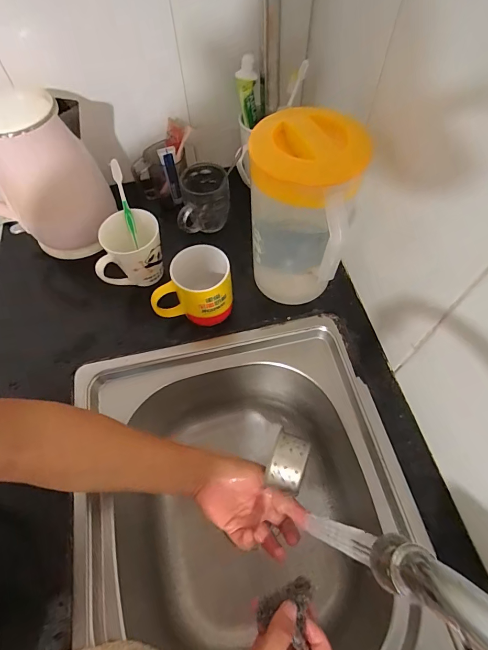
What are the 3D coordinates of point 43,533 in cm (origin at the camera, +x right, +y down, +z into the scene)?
(-26.6, 27.6, 48.2)

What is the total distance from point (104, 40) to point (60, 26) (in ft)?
0.275

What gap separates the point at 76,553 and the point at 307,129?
0.527 m

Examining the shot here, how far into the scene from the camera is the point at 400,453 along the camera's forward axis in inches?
18.13

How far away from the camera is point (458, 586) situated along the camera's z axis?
137mm

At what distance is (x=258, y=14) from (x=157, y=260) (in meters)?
0.430

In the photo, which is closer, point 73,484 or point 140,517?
point 73,484

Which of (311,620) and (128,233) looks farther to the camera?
(128,233)

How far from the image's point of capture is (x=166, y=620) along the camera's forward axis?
1.596ft

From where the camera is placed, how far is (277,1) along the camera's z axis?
559 mm

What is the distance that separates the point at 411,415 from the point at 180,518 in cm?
41.1

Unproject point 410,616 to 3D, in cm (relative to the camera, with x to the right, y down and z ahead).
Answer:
(17.3, 30.2, 37.6)

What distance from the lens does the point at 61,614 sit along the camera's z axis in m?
0.381

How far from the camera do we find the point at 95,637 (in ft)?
1.224

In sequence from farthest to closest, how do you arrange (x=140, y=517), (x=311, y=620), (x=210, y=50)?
(x=210, y=50), (x=140, y=517), (x=311, y=620)

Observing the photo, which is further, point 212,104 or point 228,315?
point 212,104

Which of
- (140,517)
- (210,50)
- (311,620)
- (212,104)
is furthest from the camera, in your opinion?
(212,104)

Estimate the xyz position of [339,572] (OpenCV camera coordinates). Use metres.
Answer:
(0.140, 0.364, 0.533)

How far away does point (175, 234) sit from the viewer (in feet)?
2.304

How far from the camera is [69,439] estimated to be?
341mm

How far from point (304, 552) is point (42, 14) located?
100.9 centimetres

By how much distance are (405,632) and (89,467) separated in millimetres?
360

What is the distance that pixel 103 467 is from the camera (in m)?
0.361
